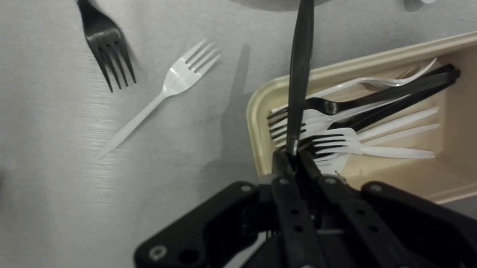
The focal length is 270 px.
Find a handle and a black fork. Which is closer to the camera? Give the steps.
Handle: at (116, 140), depth ≈ 24.6 cm
Black fork: at (103, 34), depth ≈ 21.4 cm
Compare the depths: 21.4 < 24.6
Answer: black fork
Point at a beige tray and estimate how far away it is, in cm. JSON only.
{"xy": [439, 179], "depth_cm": 26.7}
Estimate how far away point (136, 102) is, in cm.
23.9
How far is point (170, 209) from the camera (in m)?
0.281
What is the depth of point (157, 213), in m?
0.280
